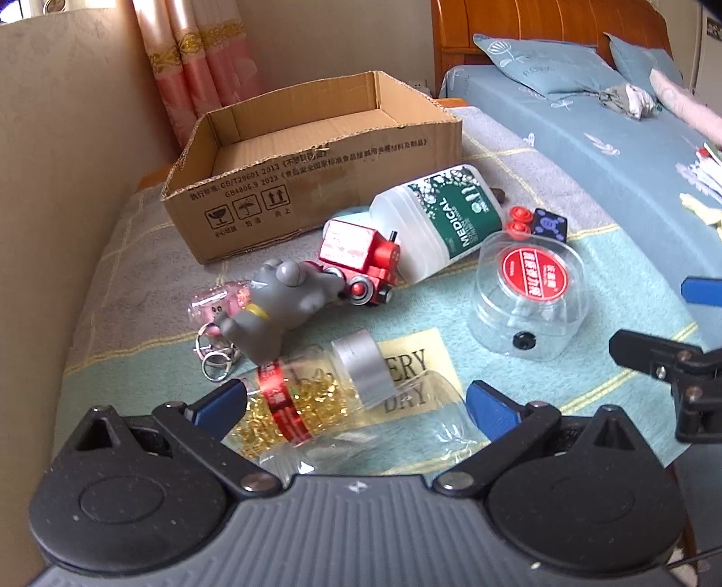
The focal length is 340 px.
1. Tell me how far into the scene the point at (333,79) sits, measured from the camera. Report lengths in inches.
~15.2 inches.
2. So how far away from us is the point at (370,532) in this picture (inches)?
~1.9 inches.
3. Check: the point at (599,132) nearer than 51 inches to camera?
Yes.
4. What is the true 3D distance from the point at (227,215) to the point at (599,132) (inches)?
~35.2 inches.
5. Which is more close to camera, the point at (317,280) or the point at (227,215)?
The point at (317,280).
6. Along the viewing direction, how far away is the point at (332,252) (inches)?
~8.6 inches.
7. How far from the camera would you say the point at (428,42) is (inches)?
~42.0 inches.
